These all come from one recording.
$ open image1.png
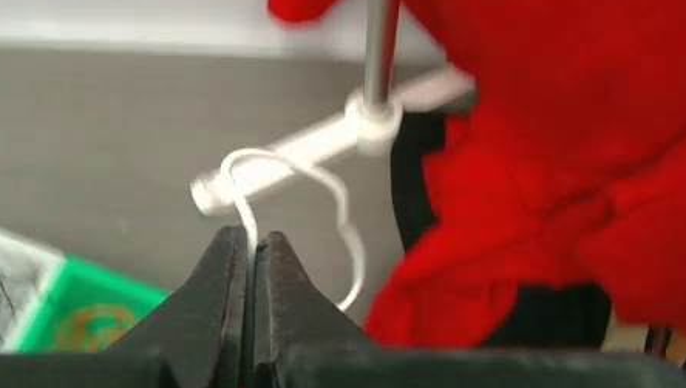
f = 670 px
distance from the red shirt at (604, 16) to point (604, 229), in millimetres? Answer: 129 mm
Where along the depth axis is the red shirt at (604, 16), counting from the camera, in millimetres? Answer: 354 mm
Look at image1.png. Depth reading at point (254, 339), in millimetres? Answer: 87 mm
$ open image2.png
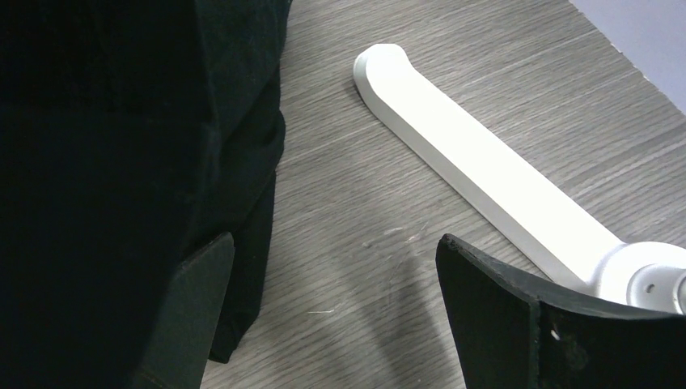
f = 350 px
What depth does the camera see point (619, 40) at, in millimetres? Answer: 227 mm
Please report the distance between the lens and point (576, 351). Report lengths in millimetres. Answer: 63 mm
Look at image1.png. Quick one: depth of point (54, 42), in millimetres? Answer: 707 mm
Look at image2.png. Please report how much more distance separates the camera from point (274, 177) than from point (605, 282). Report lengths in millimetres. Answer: 44 mm
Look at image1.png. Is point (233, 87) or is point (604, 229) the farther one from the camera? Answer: point (233, 87)
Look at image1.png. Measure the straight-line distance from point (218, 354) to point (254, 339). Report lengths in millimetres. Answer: 10 mm
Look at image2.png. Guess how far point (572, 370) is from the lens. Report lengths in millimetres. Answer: 64 mm
